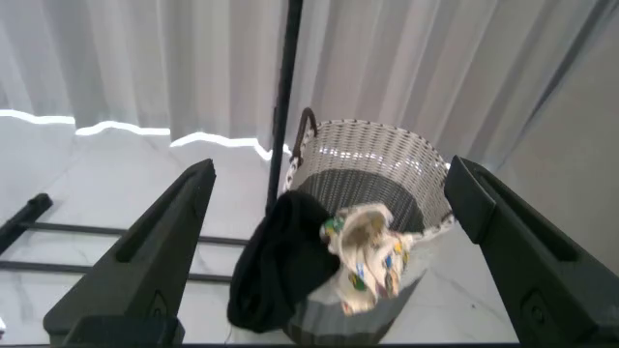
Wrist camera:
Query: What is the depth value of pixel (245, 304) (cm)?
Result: 50.0 cm
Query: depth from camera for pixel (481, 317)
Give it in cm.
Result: 89.9 cm
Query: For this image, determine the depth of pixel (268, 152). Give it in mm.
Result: 1462 mm
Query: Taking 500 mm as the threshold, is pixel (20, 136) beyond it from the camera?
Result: Yes
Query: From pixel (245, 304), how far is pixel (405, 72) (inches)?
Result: 47.4 in
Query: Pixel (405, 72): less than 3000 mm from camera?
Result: Yes
